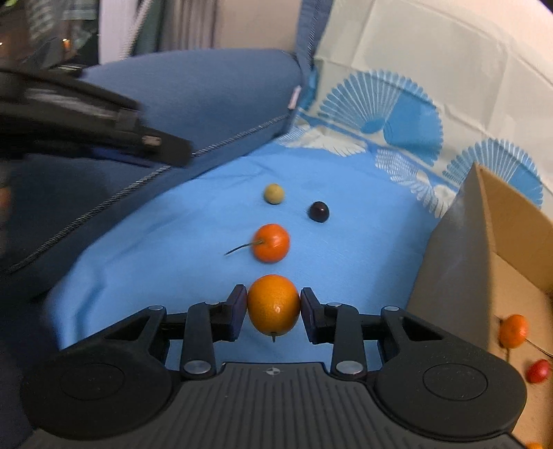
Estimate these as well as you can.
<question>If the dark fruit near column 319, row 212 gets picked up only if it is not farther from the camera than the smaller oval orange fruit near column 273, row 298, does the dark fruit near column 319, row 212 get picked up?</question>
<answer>No</answer>
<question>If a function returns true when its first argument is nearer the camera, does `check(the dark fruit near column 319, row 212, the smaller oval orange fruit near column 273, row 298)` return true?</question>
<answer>No</answer>
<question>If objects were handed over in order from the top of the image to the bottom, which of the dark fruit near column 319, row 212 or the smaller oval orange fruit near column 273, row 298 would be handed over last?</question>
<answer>The smaller oval orange fruit</answer>
